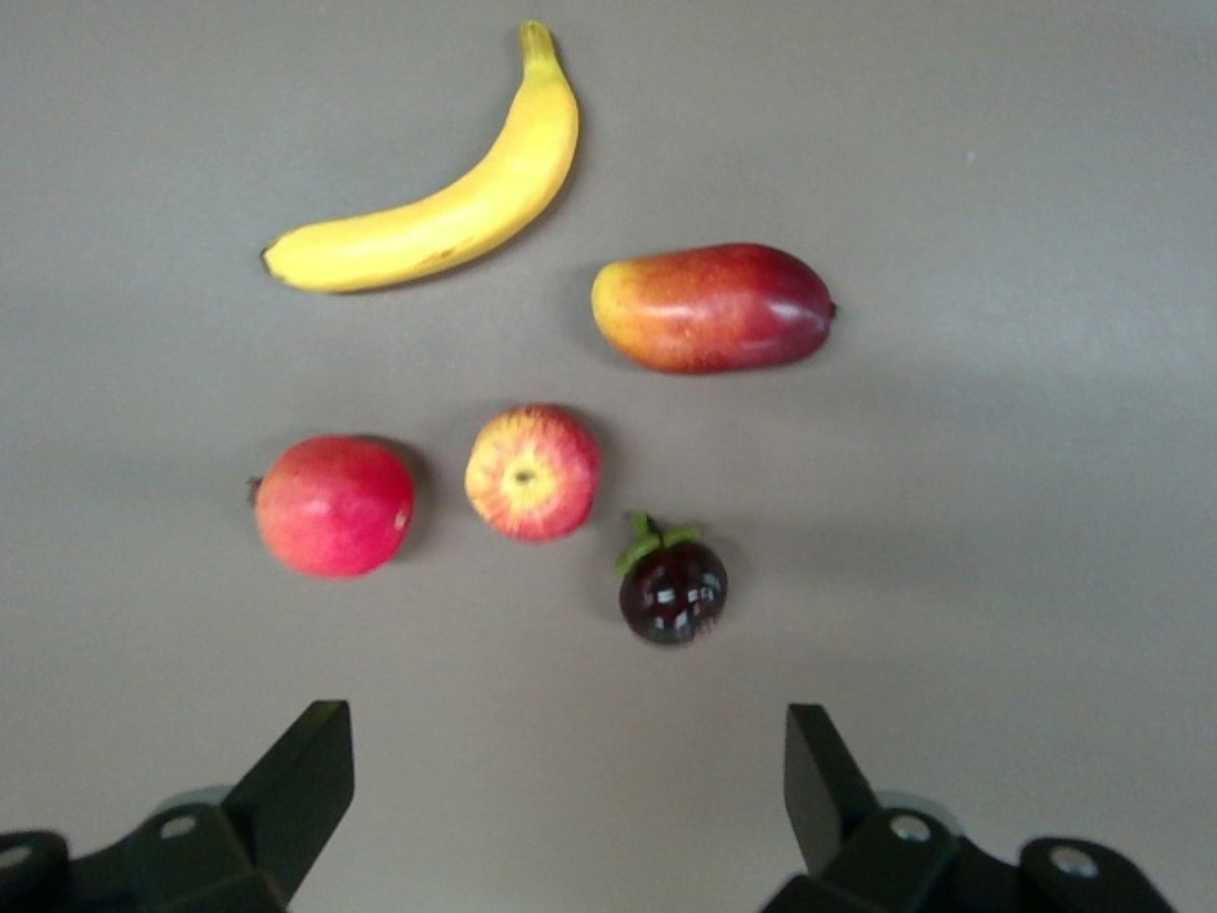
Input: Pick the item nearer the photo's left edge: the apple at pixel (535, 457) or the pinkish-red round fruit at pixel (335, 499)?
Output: the pinkish-red round fruit
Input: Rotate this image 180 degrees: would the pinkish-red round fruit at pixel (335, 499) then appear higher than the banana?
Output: yes
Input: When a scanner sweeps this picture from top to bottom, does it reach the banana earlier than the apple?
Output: yes
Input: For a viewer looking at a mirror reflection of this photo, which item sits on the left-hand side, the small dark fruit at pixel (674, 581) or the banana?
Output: the small dark fruit
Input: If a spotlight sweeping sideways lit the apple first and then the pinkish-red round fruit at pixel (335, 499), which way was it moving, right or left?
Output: left
